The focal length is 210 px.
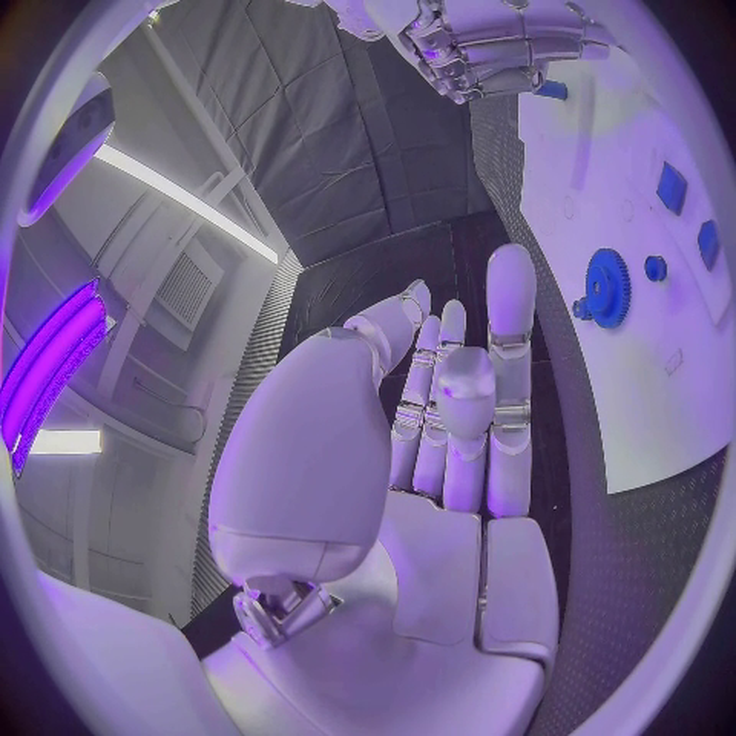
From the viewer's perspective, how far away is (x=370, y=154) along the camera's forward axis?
2.938 ft

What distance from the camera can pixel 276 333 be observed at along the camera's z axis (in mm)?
1393

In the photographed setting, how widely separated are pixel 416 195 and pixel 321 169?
564 millimetres

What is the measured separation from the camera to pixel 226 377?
1.618 m

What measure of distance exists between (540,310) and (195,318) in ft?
7.893

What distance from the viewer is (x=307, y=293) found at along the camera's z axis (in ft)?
4.628

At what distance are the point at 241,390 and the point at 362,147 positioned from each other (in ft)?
4.816

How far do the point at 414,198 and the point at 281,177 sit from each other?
80.6 cm

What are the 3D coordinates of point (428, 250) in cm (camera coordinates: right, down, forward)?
(32.4, -54.5, 109.9)

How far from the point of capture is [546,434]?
22.54 inches

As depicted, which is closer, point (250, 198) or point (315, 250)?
point (315, 250)

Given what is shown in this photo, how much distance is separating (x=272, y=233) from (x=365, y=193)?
4.704 feet

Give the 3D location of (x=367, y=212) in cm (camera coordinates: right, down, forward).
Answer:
(-2.9, -78.6, 116.8)

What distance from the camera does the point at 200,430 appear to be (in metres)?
1.428

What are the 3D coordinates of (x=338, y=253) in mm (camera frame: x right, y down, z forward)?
(-246, -676, 1426)

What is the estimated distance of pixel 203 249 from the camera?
1552mm

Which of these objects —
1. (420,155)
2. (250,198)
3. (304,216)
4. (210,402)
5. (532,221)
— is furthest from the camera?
(250,198)

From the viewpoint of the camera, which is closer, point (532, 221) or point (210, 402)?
point (532, 221)

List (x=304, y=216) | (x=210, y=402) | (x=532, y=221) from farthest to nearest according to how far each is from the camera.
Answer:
(x=210, y=402), (x=304, y=216), (x=532, y=221)

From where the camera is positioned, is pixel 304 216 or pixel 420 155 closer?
pixel 420 155

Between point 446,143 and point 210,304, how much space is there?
2.300 meters

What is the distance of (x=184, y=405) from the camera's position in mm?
1434

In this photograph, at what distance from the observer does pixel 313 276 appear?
145.7 cm
